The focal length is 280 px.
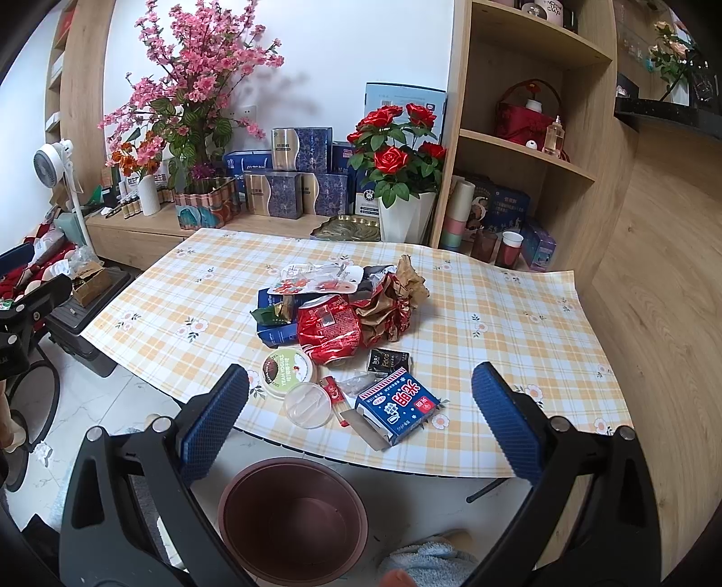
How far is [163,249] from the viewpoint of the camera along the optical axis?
37.55 inches

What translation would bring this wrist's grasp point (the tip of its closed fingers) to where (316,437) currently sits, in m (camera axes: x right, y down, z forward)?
(-0.061, 0.161, 0.203)

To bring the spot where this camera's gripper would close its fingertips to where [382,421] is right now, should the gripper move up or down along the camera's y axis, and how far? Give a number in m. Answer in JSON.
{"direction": "down", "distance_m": 0.129}

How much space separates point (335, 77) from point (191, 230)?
787 mm

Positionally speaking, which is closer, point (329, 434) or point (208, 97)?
point (329, 434)

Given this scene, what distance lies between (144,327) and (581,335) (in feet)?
3.255

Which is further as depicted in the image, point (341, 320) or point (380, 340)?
point (380, 340)

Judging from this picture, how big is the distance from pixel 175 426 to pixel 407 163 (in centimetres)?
69.1

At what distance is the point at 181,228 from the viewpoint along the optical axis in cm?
90.5

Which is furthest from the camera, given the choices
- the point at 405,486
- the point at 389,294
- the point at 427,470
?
the point at 405,486

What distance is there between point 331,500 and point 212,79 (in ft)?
4.176

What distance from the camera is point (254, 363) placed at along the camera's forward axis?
16.66 inches

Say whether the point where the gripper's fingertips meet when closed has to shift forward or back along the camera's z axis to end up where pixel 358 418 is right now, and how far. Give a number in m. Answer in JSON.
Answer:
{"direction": "forward", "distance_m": 0.218}

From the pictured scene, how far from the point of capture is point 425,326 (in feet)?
1.718

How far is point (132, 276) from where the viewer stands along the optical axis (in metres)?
0.982

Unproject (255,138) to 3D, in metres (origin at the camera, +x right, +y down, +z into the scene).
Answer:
(-0.457, -0.653, 1.018)

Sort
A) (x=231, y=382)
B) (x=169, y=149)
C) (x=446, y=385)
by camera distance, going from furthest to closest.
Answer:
(x=169, y=149), (x=446, y=385), (x=231, y=382)

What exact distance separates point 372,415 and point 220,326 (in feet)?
1.089

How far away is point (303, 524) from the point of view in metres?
0.477

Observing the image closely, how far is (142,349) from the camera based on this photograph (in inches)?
15.85

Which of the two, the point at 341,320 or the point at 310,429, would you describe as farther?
the point at 341,320

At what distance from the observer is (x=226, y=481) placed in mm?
614

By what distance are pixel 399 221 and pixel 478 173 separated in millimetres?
418

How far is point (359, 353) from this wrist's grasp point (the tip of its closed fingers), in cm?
33.6

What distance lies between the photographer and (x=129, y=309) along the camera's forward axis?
0.481m

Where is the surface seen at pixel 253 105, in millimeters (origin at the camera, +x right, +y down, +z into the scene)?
(-456, -777, 926)

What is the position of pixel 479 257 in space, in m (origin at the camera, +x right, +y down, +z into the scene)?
(0.360, -0.100, 0.796)
